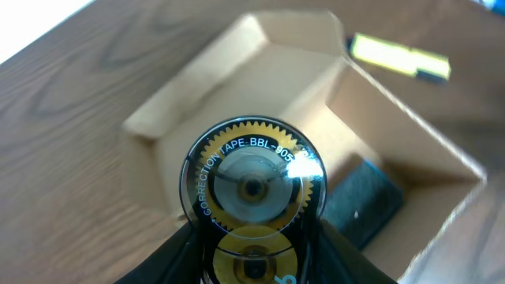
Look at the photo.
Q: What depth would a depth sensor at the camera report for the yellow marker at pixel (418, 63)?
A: Maybe 0.294 m.
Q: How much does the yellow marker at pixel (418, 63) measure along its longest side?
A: That's around 0.114 m.
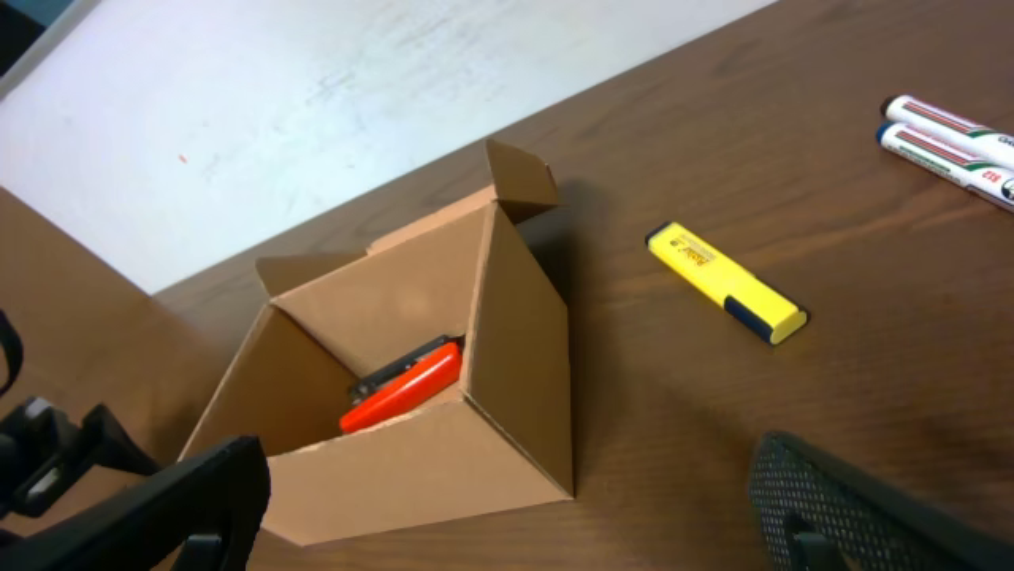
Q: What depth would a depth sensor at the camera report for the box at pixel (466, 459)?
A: Maybe 0.231 m.
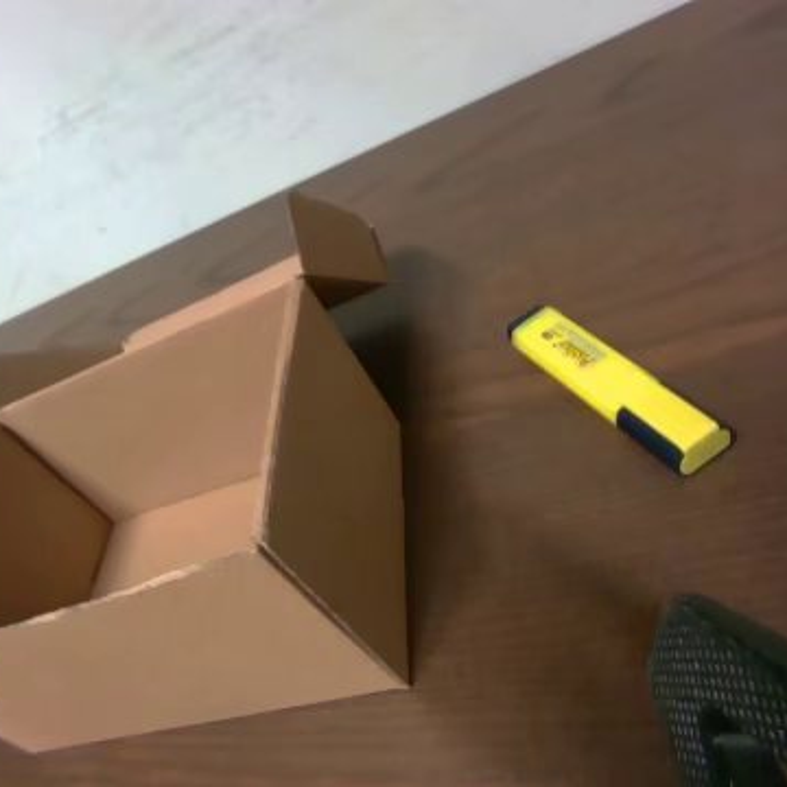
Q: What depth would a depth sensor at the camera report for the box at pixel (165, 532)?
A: Maybe 0.392 m.
